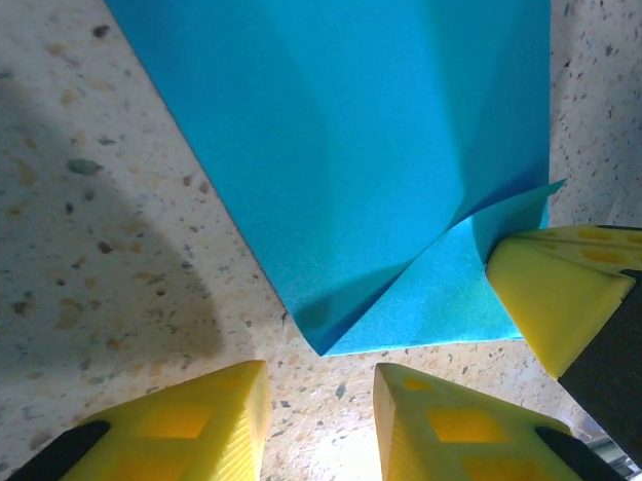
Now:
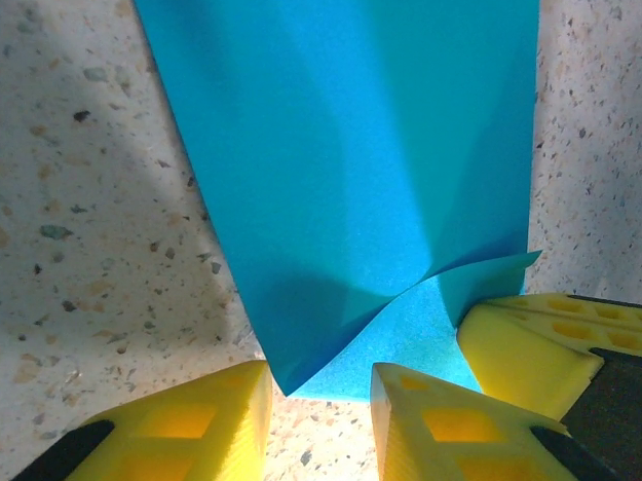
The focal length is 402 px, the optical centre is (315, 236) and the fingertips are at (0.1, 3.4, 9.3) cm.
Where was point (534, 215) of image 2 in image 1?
[557, 140]
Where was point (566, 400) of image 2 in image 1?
[596, 321]
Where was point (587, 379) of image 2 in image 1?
[618, 300]
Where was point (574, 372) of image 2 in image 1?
[605, 294]
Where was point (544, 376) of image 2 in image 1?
[576, 297]
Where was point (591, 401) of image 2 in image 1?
[622, 320]
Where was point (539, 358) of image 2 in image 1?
[570, 279]
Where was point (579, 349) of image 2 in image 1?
[610, 272]
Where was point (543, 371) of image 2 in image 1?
[575, 292]
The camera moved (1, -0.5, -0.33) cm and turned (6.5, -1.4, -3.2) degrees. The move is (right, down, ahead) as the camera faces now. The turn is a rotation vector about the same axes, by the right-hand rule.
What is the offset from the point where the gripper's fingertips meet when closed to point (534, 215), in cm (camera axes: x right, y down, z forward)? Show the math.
Same point in image 1: (557, 140)
Lens distortion: small
With the camera's turn undone = (557, 140) rotated by (-6.5, 1.4, 3.2) degrees = (570, 200)
Parallax in x = 570 - 534 = 36 px
Pixels from centre = 570 - 315 = 255 px
Depth = (focal length * move right - pixels from centre * move ahead) / parallax = (402 * 1 - 255 * (-0.33)) / 36 = (402 - (-84.15)) / 36 = 486.15 / 36 = 13.5 cm
Right of the camera = (x - centre x) * depth / focal length = (534 - 315) * 13.5 / 402 = 7.4 cm
Down from the camera = (y - centre y) * depth / focal length = (215 - 236) * 13.5 / 402 = -0.7 cm
Offset = (right, down, depth) - fingertips = (7.4, -0.7, 13.5) - (0.1, 3.4, 9.3) = (7.3, -4.1, 4.2) cm
Would closing now pinch that exact spot? no
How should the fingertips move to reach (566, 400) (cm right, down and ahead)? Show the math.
Same point in image 1: (596, 321)
Lens distortion: small
With the camera's turn undone = (596, 321) rotated by (-6.5, 1.4, 3.2) degrees = (614, 389)
Parallax in x = 614 - 566 = 48 px
Pixels from centre = 614 - 315 = 299 px
Depth = (focal length * move right - pixels from centre * move ahead) / parallax = (402 * 1 - 299 * (-0.33)) / 48 = (402 - (-98.67)) / 48 = 500.67 / 48 = 10.4 cm
Right of the camera = (x - centre x) * depth / focal length = (566 - 315) * 10.4 / 402 = 6.5 cm
Down from the camera = (y - centre y) * depth / focal length = (400 - 236) * 10.4 / 402 = 4.2 cm
Offset = (right, down, depth) - fingertips = (6.5, 4.2, 10.4) - (0.1, 3.4, 9.3) = (6.4, 0.8, 1.1) cm
Would closing now pinch that exact spot? no
